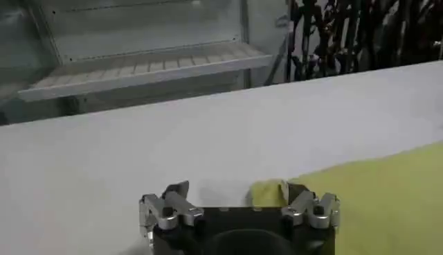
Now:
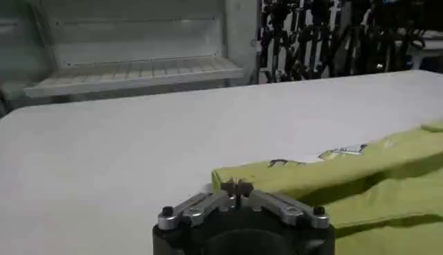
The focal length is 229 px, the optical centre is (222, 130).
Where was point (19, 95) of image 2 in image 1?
[14, 99]
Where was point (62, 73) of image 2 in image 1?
[62, 71]
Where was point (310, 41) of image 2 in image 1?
[347, 18]
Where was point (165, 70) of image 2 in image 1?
[177, 61]
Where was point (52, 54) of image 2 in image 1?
[51, 48]
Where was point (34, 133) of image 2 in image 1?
out of view
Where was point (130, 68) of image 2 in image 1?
[138, 61]
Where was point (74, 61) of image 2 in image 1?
[76, 55]
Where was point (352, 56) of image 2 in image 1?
[401, 33]
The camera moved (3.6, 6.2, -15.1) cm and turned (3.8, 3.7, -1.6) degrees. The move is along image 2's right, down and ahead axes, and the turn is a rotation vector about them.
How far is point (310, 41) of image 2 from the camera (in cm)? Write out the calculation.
Same point in image 1: (347, 18)
Lens distortion: small
With the camera's turn undone = (347, 18) rotated by (-3.8, -3.7, 1.6) degrees = (328, 43)
Disparity in x = 328 − 310 = 18 px
Pixels from centre = 328 − 222 = 106 px
Depth = (focal length × move right − pixels from centre × move ahead) / disparity = (229 × 3.6 − 106 × (-15.1)) / 18 = (824.4 − (-1600.6)) / 18 = 2425 / 18 = 134.7 cm
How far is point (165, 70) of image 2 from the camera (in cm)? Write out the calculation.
Same point in image 1: (177, 61)
Lens distortion: small
With the camera's turn undone = (177, 61) rotated by (-3.8, -3.7, 1.6) degrees = (164, 75)
Disparity in y = 75 − 70 = 5 px, too small to triangulate
Depth ≈ 110.6 cm
